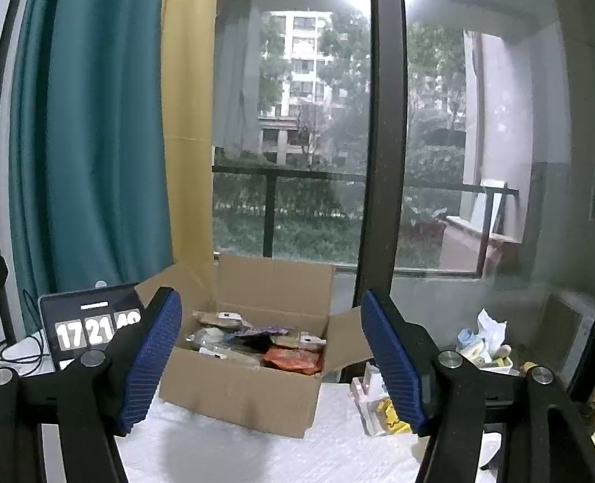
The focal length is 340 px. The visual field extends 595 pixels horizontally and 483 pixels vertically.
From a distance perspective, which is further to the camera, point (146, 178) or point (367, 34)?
point (367, 34)

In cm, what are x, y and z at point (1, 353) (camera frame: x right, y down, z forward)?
(-62.5, 27.1, 49.2)

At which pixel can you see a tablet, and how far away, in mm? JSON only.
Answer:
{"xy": [89, 329], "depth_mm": 577}

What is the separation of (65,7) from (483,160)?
951mm

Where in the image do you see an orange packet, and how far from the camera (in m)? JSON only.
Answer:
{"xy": [293, 359], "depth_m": 0.567}

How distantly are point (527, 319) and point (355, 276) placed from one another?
0.515m

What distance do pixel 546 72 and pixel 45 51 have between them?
117.3cm

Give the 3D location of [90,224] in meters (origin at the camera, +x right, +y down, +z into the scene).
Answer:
(-0.419, -0.025, 0.596)

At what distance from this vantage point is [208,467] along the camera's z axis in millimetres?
410

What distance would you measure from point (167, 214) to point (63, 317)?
30.8 centimetres

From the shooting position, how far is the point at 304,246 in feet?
2.504

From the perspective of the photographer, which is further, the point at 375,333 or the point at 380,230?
the point at 380,230

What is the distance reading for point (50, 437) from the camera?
1.185 ft

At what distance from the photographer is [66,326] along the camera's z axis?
0.545 m

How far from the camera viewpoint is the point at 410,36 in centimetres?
61.6

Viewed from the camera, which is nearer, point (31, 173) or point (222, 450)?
point (222, 450)

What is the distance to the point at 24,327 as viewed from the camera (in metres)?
0.611

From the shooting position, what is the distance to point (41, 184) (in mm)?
574

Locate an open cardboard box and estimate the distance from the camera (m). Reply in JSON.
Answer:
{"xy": [240, 384], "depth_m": 0.498}

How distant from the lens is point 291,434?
48.2cm
